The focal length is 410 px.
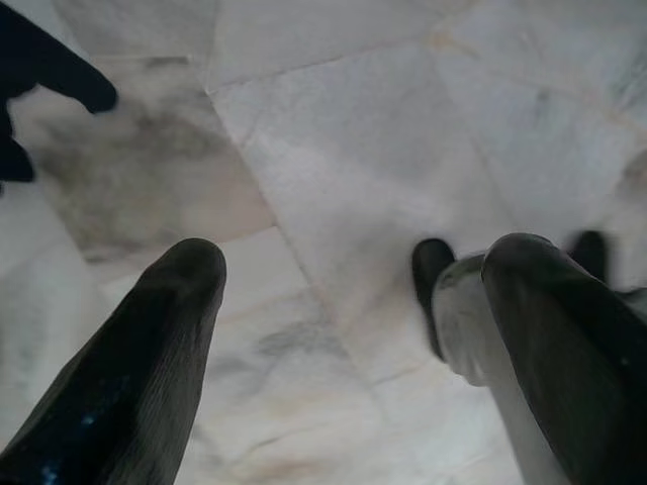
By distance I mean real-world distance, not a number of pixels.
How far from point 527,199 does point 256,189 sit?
15.71 inches

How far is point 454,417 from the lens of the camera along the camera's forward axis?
2.069ft

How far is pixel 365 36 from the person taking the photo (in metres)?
0.583

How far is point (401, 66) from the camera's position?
0.585 meters

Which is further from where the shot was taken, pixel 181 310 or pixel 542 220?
pixel 542 220

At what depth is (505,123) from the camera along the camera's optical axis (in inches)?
23.18

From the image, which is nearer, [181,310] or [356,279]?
[181,310]

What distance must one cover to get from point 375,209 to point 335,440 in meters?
0.358

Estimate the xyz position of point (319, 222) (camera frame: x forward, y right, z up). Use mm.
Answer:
(603, -11, 33)

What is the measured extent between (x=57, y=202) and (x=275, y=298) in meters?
0.369

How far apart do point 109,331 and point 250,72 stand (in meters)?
0.597

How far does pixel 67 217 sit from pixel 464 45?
2.122 feet

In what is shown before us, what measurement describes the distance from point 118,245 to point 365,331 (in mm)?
398

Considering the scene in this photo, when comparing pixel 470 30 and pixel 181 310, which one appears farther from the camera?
pixel 470 30

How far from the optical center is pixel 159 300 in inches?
2.71

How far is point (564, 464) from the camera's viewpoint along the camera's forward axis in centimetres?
7.3

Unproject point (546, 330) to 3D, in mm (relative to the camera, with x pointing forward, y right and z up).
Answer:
(74, 40, -16)

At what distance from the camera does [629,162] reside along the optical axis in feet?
1.935

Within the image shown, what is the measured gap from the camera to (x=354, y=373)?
61.4cm

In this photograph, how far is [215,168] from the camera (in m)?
0.603

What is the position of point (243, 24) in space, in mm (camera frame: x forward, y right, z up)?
(586, -123, 321)
